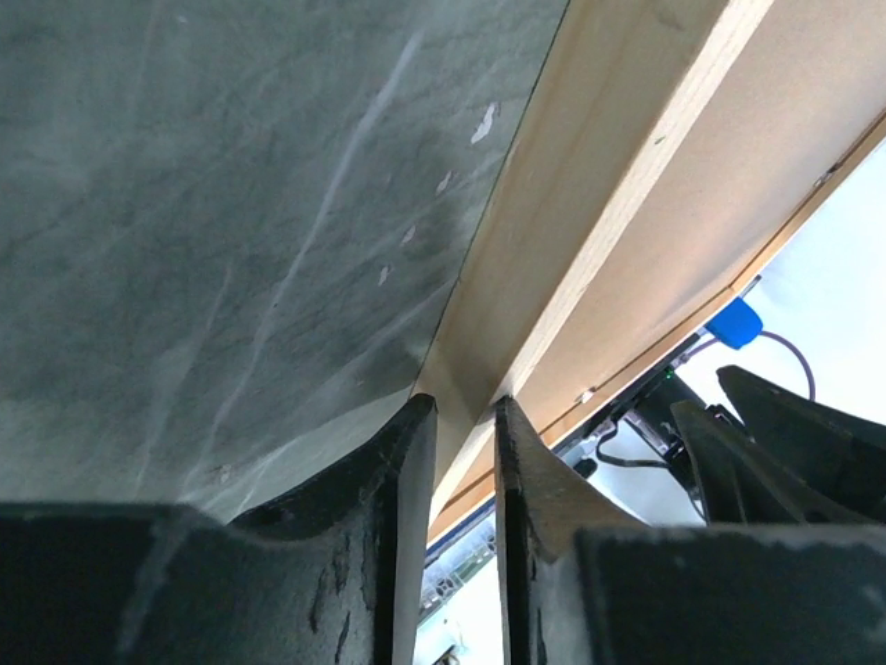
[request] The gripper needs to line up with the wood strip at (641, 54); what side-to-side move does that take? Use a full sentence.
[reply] With respect to the gripper tips, the lateral displacement of the wood strip at (641, 54) is 2.6 cm to the right.
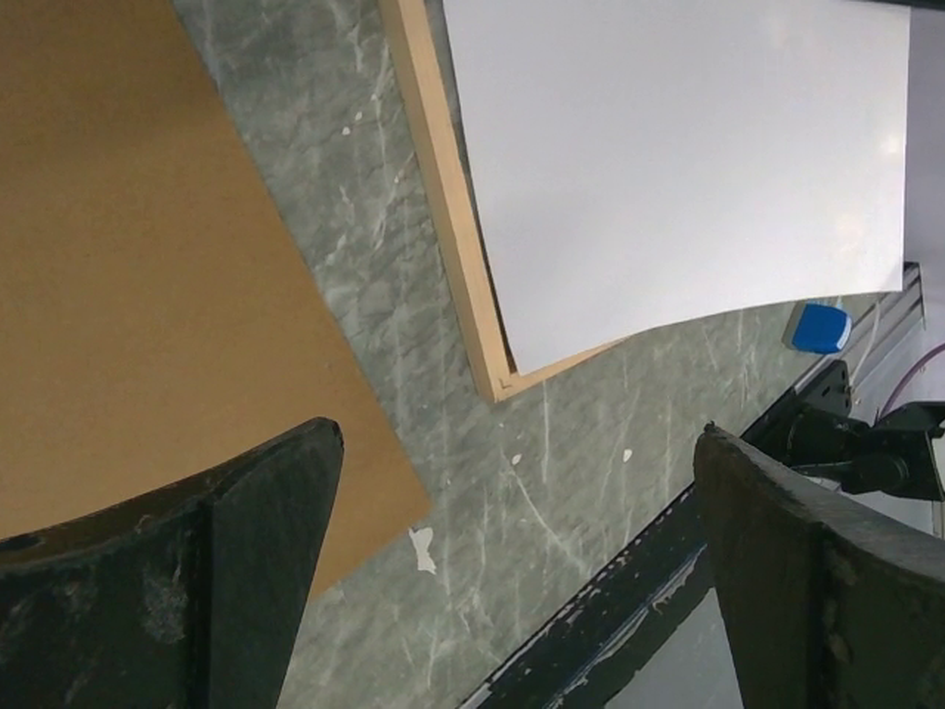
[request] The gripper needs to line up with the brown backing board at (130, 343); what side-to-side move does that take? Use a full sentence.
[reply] With respect to the gripper tips, the lateral displacement of the brown backing board at (130, 343) is 17.8 cm to the left.
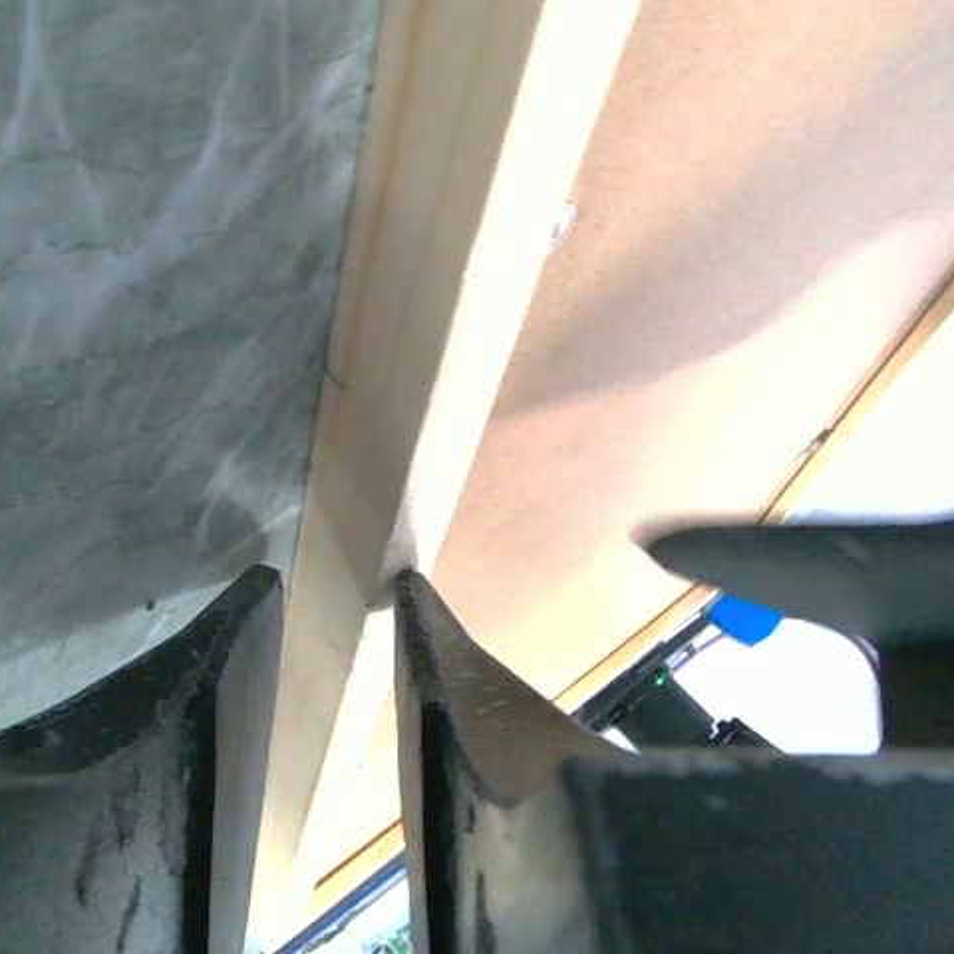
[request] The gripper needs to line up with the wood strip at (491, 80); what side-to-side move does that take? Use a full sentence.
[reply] With respect to the gripper tips, the lateral displacement of the wood strip at (491, 80) is 1.8 cm to the right.
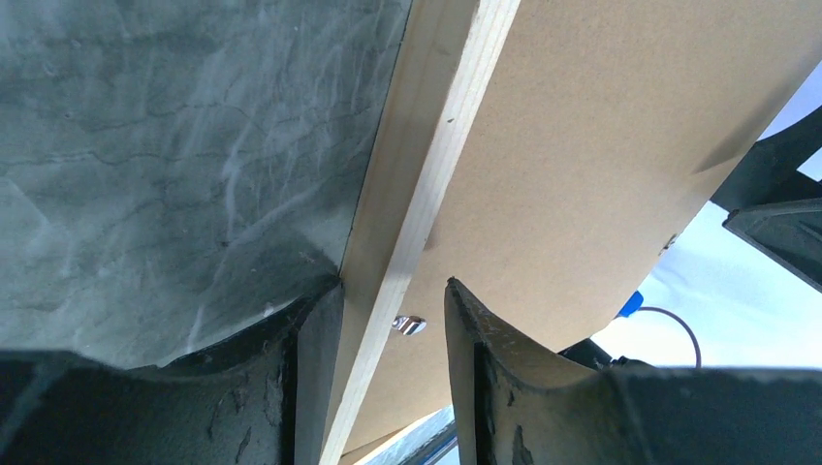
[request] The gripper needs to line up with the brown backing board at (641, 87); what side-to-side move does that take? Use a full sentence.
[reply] With respect to the gripper tips, the lateral displacement of the brown backing board at (641, 87) is 10.5 cm to the right.
